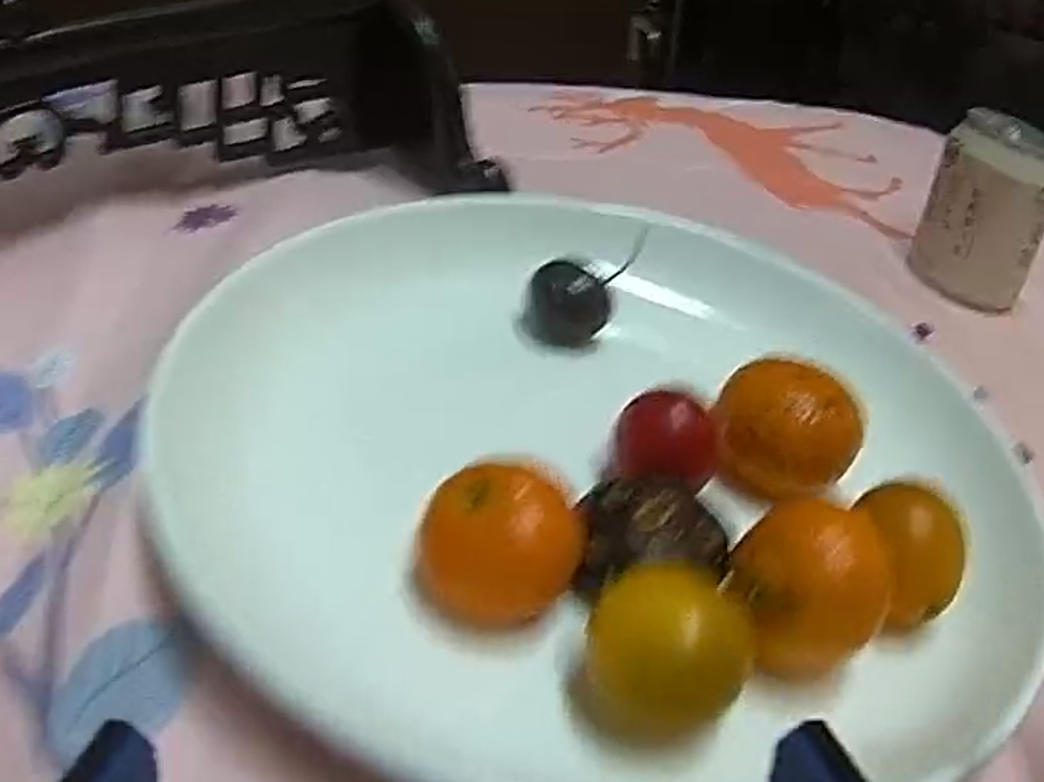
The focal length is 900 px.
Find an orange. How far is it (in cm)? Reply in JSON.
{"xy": [497, 558], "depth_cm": 19.4}
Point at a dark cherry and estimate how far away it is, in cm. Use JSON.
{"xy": [570, 301], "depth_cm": 29.2}
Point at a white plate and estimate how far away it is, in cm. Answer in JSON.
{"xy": [358, 361], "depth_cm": 27.9}
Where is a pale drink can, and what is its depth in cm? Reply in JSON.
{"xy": [999, 183], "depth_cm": 34.8}
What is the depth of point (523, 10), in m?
0.985
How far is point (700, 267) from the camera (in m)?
0.322
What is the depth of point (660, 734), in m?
0.183
